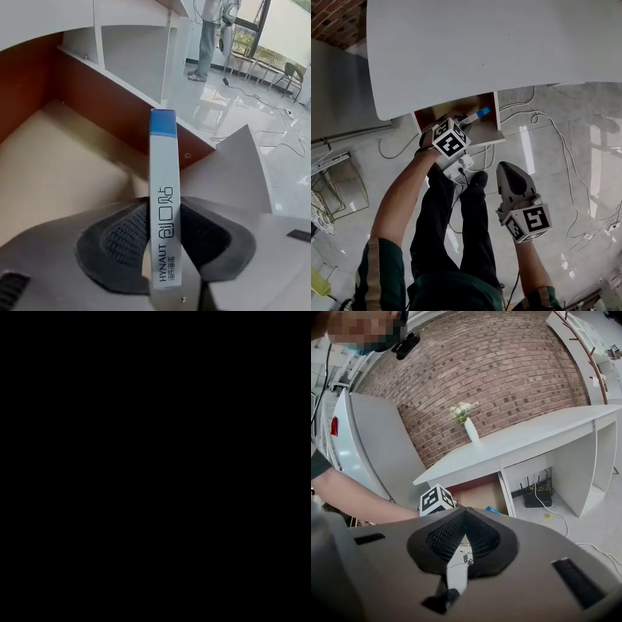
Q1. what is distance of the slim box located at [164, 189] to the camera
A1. 9.5 centimeters.

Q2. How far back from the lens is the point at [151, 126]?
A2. 10.0 centimeters.

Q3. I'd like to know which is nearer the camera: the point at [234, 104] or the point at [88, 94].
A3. The point at [88, 94].

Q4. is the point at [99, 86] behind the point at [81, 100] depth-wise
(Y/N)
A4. N.

